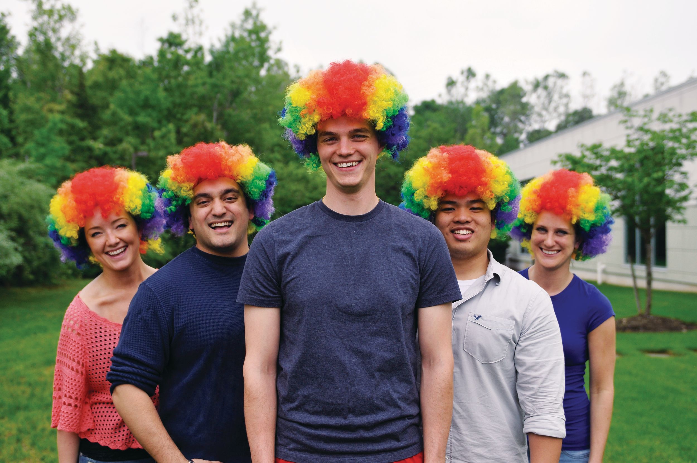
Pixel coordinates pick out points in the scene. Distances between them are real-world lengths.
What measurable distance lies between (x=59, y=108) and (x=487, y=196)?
2579cm

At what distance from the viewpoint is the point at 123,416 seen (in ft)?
8.09

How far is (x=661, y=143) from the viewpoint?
1182 centimetres

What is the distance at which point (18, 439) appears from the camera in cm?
600

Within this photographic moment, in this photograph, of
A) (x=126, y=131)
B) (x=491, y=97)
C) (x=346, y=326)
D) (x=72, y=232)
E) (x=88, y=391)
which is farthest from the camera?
(x=491, y=97)

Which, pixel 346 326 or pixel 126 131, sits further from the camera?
pixel 126 131

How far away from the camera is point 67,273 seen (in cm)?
2147

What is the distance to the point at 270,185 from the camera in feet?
11.6

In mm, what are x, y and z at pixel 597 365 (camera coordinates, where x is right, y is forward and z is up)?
(1464, 2926, -785)

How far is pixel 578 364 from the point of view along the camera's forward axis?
295 centimetres

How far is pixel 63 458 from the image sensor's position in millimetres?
2766

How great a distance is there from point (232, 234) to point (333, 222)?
841 mm

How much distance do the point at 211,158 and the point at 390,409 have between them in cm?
183

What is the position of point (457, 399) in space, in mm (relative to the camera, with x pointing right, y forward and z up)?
(558, 2555, -859)

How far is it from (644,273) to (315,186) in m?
13.1

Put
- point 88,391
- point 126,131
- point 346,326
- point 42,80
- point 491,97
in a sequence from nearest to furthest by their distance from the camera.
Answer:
point 346,326
point 88,391
point 126,131
point 42,80
point 491,97

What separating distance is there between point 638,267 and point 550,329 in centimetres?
2004

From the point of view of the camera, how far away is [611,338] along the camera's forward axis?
9.69 feet

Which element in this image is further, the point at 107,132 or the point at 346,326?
the point at 107,132

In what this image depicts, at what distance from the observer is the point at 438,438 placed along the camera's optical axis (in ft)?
7.18

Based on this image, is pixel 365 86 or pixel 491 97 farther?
pixel 491 97

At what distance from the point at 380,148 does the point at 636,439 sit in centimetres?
545

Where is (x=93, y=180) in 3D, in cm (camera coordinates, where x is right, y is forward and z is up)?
(-169, 330, 34)
